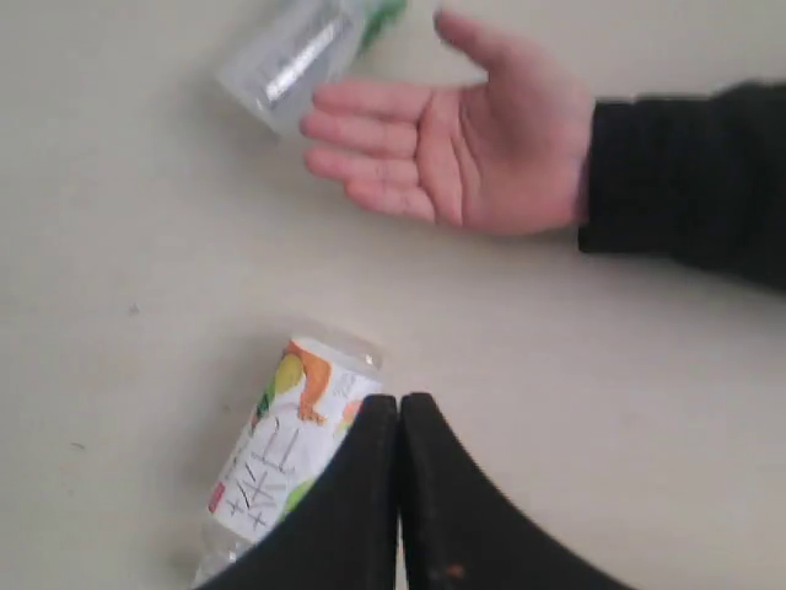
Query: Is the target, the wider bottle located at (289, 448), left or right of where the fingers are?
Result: left
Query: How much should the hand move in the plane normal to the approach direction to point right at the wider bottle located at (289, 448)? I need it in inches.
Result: 2.2 left, 5.4 down
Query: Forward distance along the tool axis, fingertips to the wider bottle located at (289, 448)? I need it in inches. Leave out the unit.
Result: 7.2
